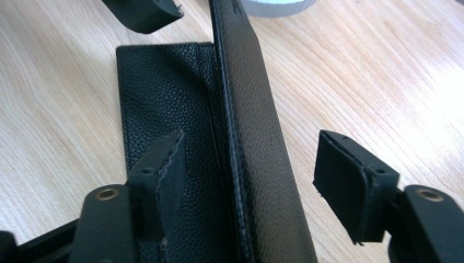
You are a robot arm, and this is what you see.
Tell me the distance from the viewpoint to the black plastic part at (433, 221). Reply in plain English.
About 6 cm from the camera.
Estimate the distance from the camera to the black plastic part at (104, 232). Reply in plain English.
That's 6 cm.
